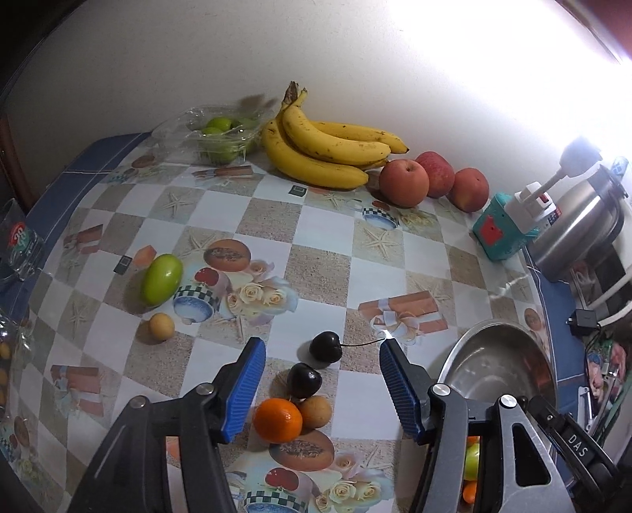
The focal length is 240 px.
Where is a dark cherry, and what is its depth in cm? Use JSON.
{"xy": [326, 348], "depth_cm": 19.2}
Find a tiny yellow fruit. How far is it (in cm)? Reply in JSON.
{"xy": [161, 324], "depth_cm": 17.3}
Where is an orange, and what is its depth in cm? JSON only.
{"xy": [277, 421], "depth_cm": 14.4}
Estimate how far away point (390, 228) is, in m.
0.297
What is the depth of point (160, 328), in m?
0.172
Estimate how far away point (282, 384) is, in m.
0.188
